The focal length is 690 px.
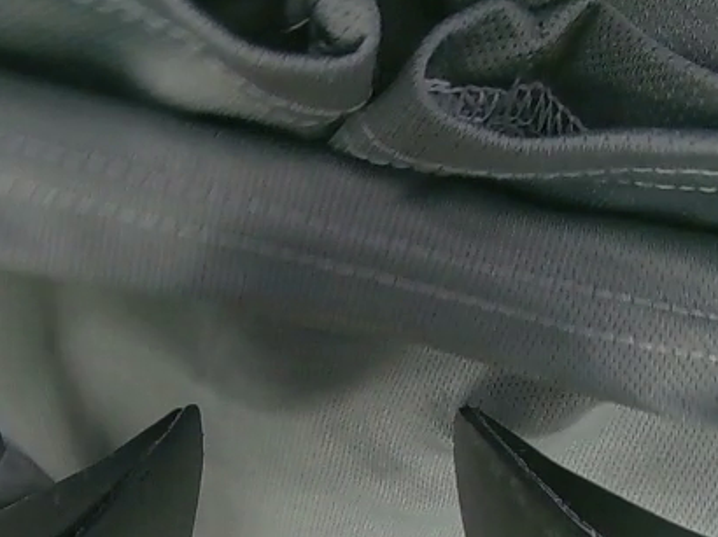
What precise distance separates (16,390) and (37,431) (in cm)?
1.6

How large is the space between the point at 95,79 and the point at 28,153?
0.016 metres

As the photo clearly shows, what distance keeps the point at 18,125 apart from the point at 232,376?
74 mm

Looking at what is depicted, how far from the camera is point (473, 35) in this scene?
0.100m

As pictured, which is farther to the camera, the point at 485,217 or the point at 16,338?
the point at 16,338

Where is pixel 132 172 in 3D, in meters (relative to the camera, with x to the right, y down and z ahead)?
(-0.035, -0.015, 0.106)

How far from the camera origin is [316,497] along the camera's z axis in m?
0.173

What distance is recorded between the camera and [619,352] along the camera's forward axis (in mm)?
101

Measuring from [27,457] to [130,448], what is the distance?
4.17 inches

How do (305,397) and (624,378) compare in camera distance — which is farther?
(305,397)

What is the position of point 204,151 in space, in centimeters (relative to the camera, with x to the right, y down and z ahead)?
(-2.4, -1.8, 10.6)

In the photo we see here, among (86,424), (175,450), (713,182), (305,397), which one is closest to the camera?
(713,182)

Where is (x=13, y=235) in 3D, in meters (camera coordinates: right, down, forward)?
(-0.056, -0.005, 0.110)

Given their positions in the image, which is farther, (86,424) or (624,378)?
(86,424)

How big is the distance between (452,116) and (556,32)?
1.9 cm

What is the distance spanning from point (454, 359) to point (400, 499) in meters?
0.047

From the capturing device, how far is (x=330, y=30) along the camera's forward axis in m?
0.098

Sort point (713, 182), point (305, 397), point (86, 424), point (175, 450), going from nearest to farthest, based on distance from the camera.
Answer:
point (713, 182)
point (175, 450)
point (305, 397)
point (86, 424)

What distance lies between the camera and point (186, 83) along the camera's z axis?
10.6 centimetres

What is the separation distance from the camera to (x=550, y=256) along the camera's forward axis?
104 mm

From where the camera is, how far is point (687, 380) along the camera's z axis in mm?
100

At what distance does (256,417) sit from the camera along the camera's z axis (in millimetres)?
164

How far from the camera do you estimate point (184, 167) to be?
0.347ft
